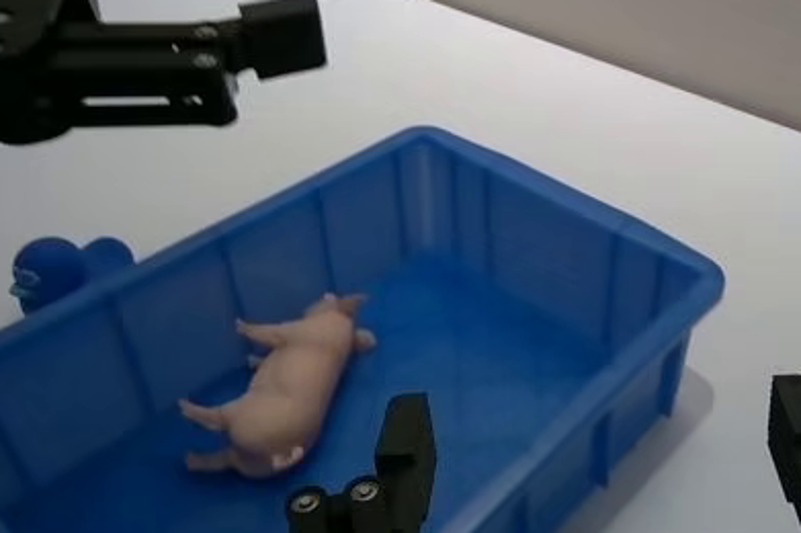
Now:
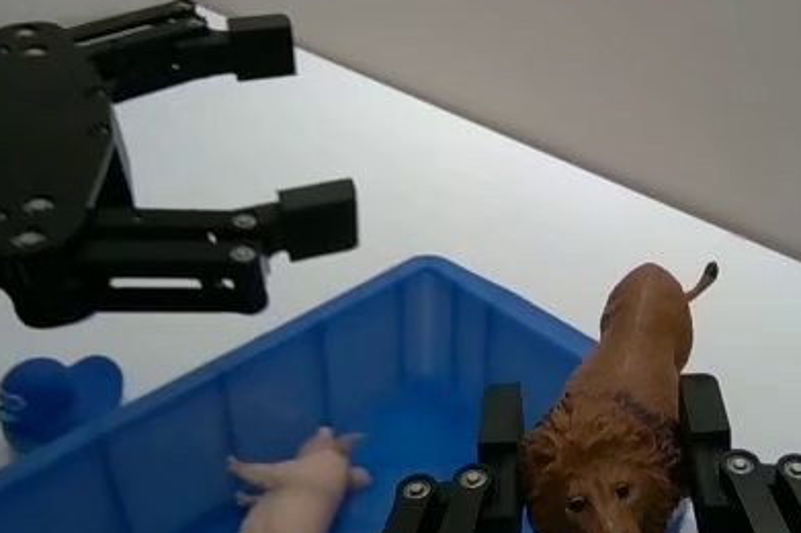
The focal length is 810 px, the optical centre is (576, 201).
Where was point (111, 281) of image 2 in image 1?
[82, 100]
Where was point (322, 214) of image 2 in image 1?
[284, 26]
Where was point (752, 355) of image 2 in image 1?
[754, 221]
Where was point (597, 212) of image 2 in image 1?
[597, 93]
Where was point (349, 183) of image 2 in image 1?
out of view
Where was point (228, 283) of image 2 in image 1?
[196, 100]
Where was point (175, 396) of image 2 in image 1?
[177, 258]
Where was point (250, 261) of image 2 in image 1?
[213, 68]
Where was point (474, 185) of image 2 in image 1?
[473, 73]
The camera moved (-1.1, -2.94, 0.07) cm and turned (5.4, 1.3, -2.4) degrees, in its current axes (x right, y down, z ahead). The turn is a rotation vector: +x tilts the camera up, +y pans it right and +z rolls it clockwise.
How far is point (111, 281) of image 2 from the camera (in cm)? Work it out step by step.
In image 1: (82, 100)
Lens distortion: small
Corrected for the turn = (82, 100) rotated by (-5.4, -1.3, 2.4) degrees = (64, 155)
Disparity in y = 155 - 281 = -126 px
Pixels from centre = 155 - 201 = -46 px
Depth = (focal length * move down - pixels from centre * move ahead) / disparity = (810 * (-2.94) - (-46) * 0.07) / (-126) = (-2381.4 - (-3.22)) / (-126) = -2378.18 / (-126) = 18.9 cm
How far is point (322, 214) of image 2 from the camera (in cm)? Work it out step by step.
In image 1: (284, 26)
Lens distortion: small
Corrected for the turn = (284, 26) rotated by (-5.4, -1.3, 2.4) degrees = (274, 91)
Disparity in y = 91 - 214 = -123 px
Pixels from centre = 91 - 201 = -110 px
Depth = (focal length * move down - pixels from centre * move ahead) / disparity = (810 * (-2.94) - (-110) * 0.07) / (-123) = (-2381.4 - (-7.7)) / (-123) = -2373.7 / (-123) = 19.3 cm
